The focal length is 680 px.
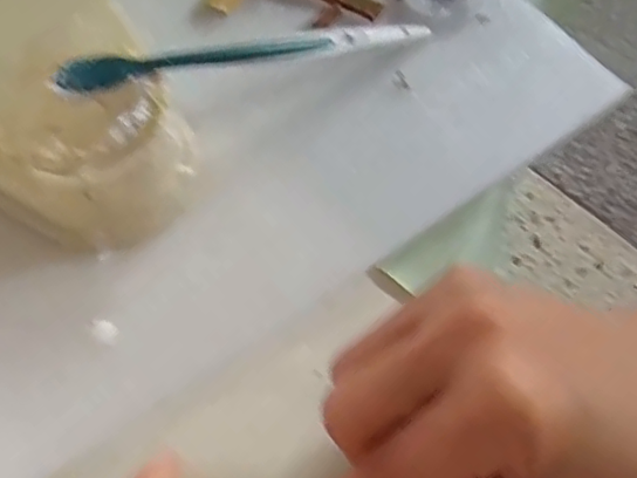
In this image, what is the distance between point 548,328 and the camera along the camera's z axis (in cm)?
17.9

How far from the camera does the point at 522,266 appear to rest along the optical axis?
1114mm

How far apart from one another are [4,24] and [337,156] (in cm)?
15.0

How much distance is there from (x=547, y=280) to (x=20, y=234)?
37.76 inches

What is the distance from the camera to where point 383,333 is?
201 mm

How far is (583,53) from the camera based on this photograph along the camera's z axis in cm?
34.9

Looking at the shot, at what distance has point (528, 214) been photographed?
3.781ft

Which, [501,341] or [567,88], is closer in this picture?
[501,341]

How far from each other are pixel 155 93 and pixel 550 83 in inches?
7.81

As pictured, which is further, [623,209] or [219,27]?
[623,209]

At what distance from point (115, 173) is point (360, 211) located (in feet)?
0.367

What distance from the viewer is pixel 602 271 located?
1.109 m

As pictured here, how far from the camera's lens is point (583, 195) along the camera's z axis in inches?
46.65

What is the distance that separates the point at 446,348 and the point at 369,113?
0.174m

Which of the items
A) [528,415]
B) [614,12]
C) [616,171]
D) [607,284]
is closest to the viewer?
[528,415]

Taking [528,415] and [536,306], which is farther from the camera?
[536,306]

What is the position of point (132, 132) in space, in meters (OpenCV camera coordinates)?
(-0.073, -0.042, 0.266)

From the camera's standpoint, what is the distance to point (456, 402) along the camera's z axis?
0.552ft

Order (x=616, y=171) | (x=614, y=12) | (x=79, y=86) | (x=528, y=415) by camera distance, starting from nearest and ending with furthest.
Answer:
1. (x=528, y=415)
2. (x=79, y=86)
3. (x=616, y=171)
4. (x=614, y=12)

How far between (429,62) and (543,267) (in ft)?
2.776

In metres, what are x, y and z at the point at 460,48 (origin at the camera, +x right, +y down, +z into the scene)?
(0.073, -0.098, 0.349)

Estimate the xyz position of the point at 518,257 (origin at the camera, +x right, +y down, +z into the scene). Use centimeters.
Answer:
(32.8, 3.0, 111.2)

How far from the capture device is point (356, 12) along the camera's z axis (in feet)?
1.168
